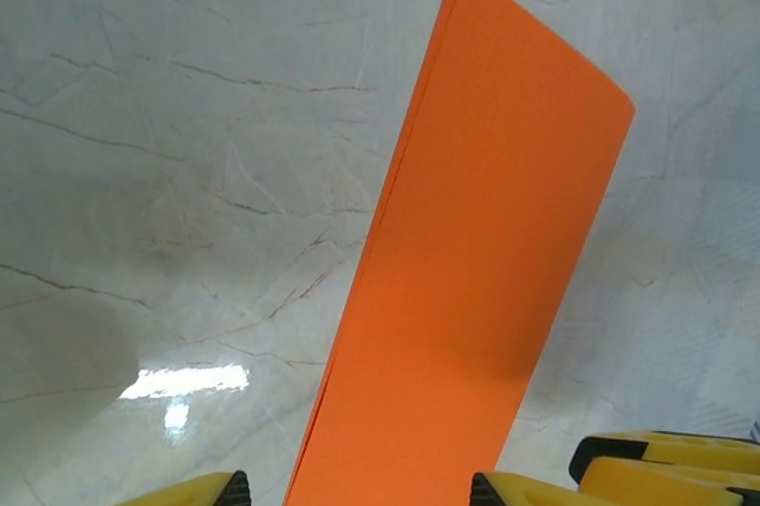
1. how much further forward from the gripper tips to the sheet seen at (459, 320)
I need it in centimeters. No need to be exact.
8 cm
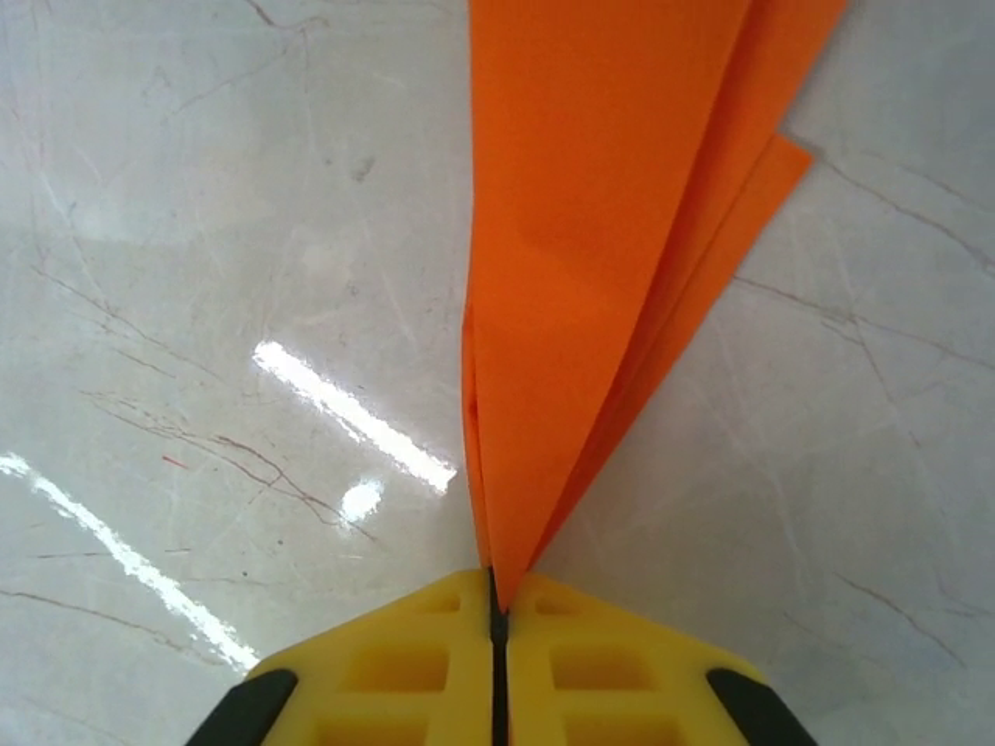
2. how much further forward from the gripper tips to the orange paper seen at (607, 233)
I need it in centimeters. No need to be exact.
1 cm
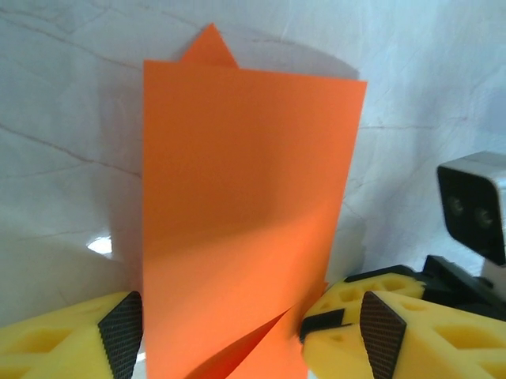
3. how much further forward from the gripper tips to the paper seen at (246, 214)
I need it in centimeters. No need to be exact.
2 cm
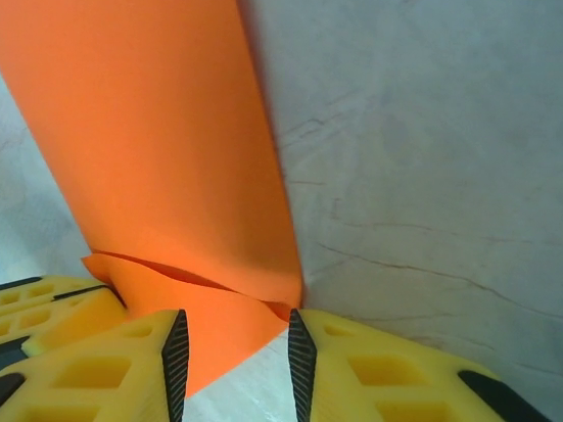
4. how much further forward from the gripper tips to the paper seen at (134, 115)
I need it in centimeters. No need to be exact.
3 cm
